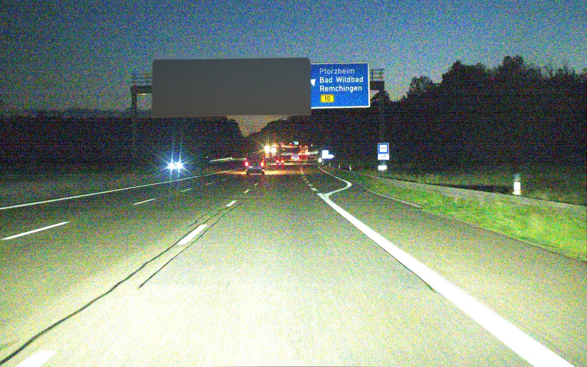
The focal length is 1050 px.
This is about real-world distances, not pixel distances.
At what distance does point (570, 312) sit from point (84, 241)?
35.4ft

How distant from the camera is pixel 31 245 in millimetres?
17818

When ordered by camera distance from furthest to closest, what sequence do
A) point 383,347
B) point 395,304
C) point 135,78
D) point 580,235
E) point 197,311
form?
1. point 135,78
2. point 580,235
3. point 395,304
4. point 197,311
5. point 383,347

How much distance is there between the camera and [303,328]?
375 inches

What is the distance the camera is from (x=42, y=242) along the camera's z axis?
18675 millimetres

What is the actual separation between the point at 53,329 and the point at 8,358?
1441mm

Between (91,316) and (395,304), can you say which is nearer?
(91,316)

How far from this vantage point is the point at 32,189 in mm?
41565

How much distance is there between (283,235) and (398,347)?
1245 centimetres

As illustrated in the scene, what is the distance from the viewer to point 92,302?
1094 centimetres

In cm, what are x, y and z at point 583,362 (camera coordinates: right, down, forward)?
(223, 139, 801)

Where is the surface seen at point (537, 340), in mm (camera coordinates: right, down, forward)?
(2099, 1362, 8954)

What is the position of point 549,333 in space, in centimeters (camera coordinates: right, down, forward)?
(230, 136, 934)

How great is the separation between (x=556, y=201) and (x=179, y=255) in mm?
9605

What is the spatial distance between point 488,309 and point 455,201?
22.2m

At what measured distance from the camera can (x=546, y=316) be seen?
10.3 meters

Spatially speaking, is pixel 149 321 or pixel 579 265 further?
pixel 579 265

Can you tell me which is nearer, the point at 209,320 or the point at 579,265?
the point at 209,320

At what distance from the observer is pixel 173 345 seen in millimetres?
8504

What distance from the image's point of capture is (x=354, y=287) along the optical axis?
12.6 meters

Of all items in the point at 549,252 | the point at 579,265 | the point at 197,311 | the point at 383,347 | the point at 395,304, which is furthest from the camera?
the point at 549,252

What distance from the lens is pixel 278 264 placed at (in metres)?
15.2

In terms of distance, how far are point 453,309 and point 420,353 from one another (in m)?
2.66
